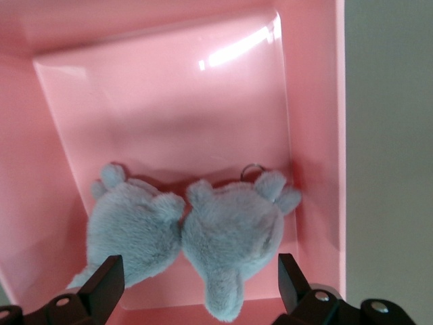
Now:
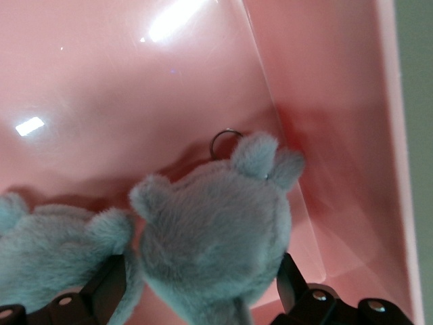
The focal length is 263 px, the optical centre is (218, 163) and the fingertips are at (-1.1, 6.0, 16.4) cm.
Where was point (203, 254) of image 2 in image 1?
[224, 234]
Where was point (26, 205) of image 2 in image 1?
[124, 175]
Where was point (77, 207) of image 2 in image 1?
[152, 186]
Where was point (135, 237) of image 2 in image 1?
[181, 217]
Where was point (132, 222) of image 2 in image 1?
[181, 206]
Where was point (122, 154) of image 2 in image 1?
[186, 159]
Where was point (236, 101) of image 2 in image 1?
[266, 146]
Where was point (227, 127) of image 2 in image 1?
[256, 162]
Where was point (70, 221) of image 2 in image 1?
[144, 193]
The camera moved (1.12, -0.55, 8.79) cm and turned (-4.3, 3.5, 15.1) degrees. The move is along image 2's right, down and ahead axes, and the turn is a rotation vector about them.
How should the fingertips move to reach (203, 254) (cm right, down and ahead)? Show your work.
Same point in image 1: (224, 234)
Lens distortion: small
Without the rotation = (224, 234) rotated by (4.3, -3.5, -15.1) degrees = (224, 211)
Shift in y = 211 − 254 = -43 px
Pixels from centre = 211 − 163 = 48 px
Depth = (focal length × move down − pixels from centre × move ahead) ÷ shift = (263 × (-0.55) − 48 × 8.79) ÷ (-43) = (-144.65 − 421.92) ÷ (-43) = -566.57 ÷ (-43) = 13.2 cm
Right of the camera = (x − centre x) × depth ÷ focal length = (203 − 218) × 13.2 ÷ 263 = -0.8 cm
Down from the camera = (y − centre y) × depth ÷ focal length = (254 − 163) × 13.2 ÷ 263 = 4.6 cm
From the fingertips = (right, down, depth) − fingertips = (-0.8, 4.6, 13.2) − (-1.1, 6.0, 16.4) = (0.3, -1.4, -3.2) cm
Is that point where the fingertips would close? maybe
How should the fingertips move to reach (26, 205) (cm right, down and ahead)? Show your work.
Same point in image 1: (124, 175)
Lens distortion: small
Without the rotation = (124, 175) rotated by (4.3, -3.5, -15.1) degrees = (110, 182)
Shift in x = 110 − 26 = 84 px
Pixels from centre = 110 − 218 = -108 px
Depth = (focal length × move right − pixels from centre × move ahead) ÷ shift = (263 × 1.12 − (-108) × 8.79) ÷ 84 = (294.56 − (-949.32)) ÷ 84 = 1243.88 ÷ 84 = 14.8 cm
Right of the camera ≈ -11.0 cm
Down from the camera ≈ 2.4 cm
From the fingertips = (right, down, depth) − fingertips = (-11.0, 2.4, 14.8) − (-1.1, 6.0, 16.4) = (-9.9, -3.6, -1.6) cm
Is that point where the fingertips would close? no
